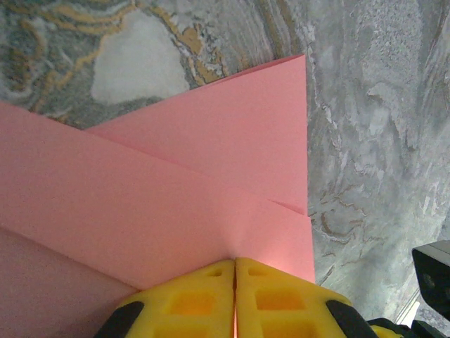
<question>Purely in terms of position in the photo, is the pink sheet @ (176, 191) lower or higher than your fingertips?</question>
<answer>higher</answer>
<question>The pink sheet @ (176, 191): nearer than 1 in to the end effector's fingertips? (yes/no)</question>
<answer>no</answer>
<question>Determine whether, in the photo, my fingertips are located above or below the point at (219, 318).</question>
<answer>above</answer>
